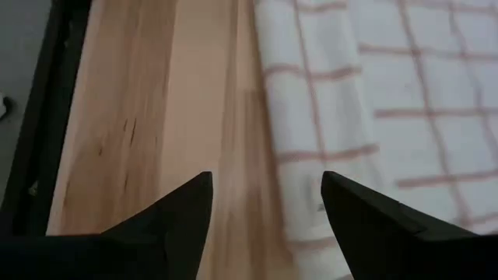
[INFO] end effector advance needed to reach the towel at pixel (373, 101) (m): 0.096
[INFO] gripper line to the towel at pixel (373, 101), vertical (wrist cam) (m): 0.016 up
